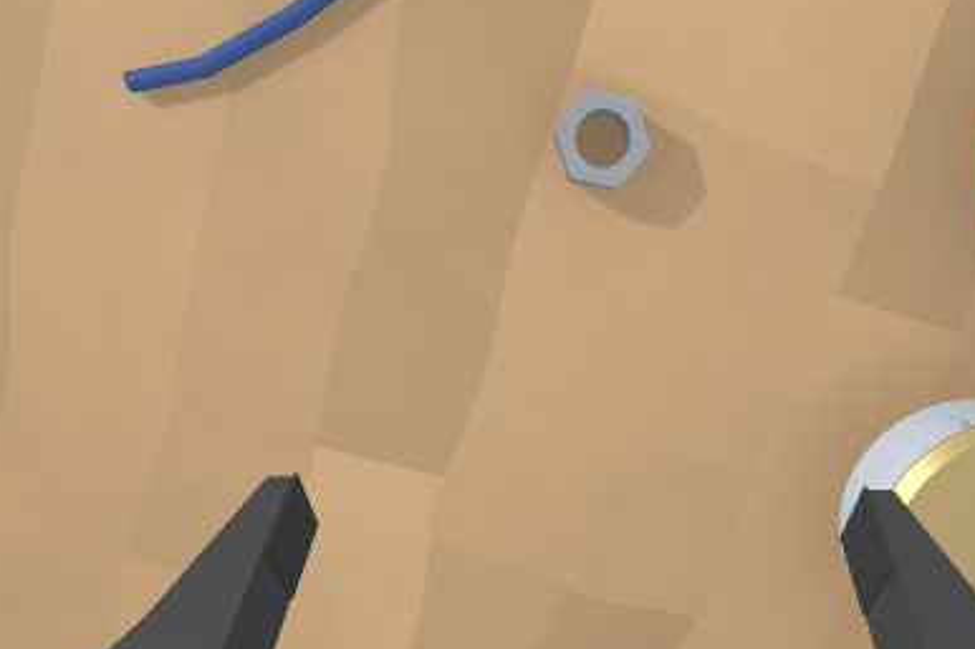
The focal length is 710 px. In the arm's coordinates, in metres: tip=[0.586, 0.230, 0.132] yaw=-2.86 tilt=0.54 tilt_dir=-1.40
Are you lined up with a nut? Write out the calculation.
Nut: pixel (615, 112)
Spot straight below the gripper: (558, 381)
Gap right in the picture: about 0.014 m
Gap up in the picture: about 0.085 m
Picture right, in the arm's axes = (cos(yaw), sin(yaw)) = (cos(-2.86), sin(-2.86)) = (-0.961, -0.278)
Picture up, in the arm's axes = (-sin(yaw), cos(yaw)) = (0.278, -0.961)
Move = gap right * picture right + gap up * picture up = 0.014 * (-0.961, -0.278) + 0.085 * (0.278, -0.961) = (0.010, -0.086) m
New position = tip + move = (0.586, 0.230) + (0.010, -0.086) = (0.596, 0.144) m
Distance to move = sqrt(0.010^2 + (-0.086)^2) = 0.087 m
Lined up (within 0.02 m)? 0.087 >= 0.02, so no
